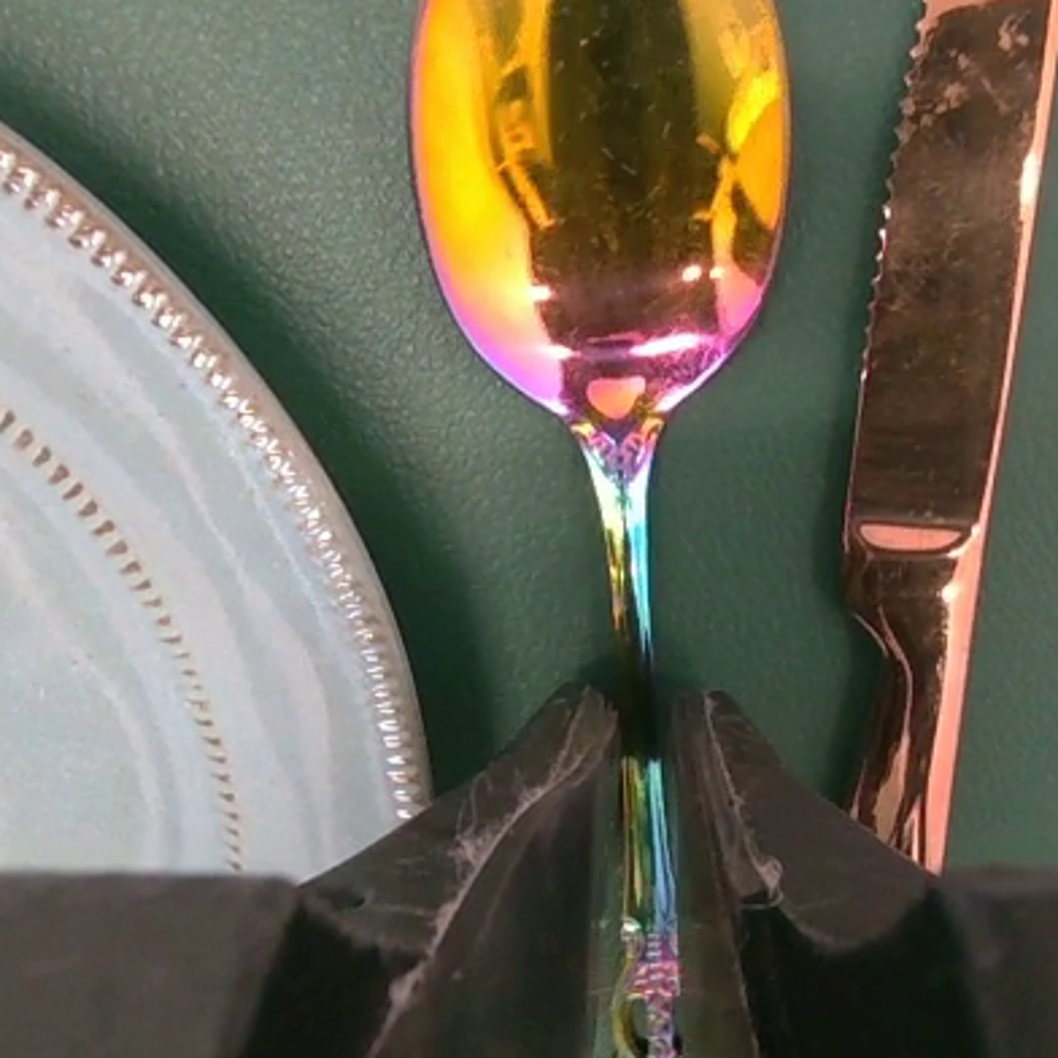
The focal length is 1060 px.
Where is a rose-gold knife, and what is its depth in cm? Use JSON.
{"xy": [981, 79], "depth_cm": 12.9}
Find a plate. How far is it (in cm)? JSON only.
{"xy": [101, 632], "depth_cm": 13.6}
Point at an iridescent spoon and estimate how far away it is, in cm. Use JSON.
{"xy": [597, 98], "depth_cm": 11.3}
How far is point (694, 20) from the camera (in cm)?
11.2
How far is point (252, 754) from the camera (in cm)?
13.7
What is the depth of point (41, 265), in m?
0.11
